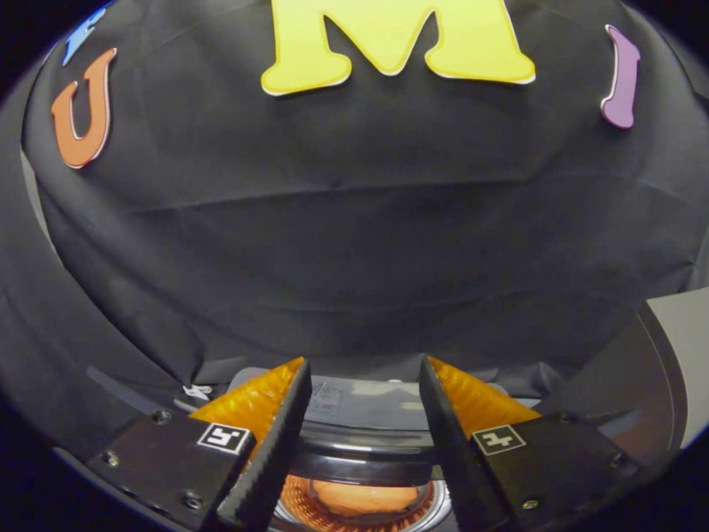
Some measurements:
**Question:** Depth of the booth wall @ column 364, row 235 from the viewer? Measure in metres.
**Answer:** 0.451

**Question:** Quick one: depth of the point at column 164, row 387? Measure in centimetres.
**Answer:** 80.5

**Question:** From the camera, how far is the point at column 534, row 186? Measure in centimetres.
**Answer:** 35.1

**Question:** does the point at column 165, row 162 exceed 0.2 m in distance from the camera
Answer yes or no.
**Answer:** yes

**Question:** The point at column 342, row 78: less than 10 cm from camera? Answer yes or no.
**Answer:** no

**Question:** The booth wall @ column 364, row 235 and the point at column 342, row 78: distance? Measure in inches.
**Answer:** 11.1

